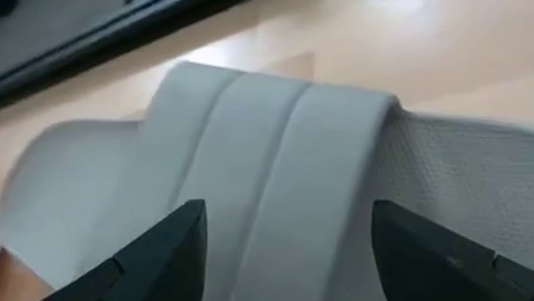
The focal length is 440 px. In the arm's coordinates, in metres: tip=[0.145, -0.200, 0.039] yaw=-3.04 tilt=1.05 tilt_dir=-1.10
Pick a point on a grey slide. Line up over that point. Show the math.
Grey slide: at (289, 149)
Where the gripper would land: (300, 216)
Error right in the image ≈ 0.002 m
Error up in the image ≈ 0.015 m
Image right, in the arm's axes = (cos(yaw), sin(yaw)) = (cos(-3.04), sin(-3.04)) = (-0.995, -0.101)
Image up, in the arm's axes = (-sin(yaw), cos(yaw)) = (0.101, -0.995)
Move = error right × image right + error up × image up = 0.002 × (-0.995, -0.101) + 0.015 × (0.101, -0.995) = (0.000, -0.015) m
Goal = tip + move = (0.145, -0.200) + (0.000, -0.015) = (0.145, -0.215) m
Length of the move = √(0.000² + (-0.015)²) = 0.015 m
Lined up before the move (within 0.02 m)? 0.015 < 0.02, so yes
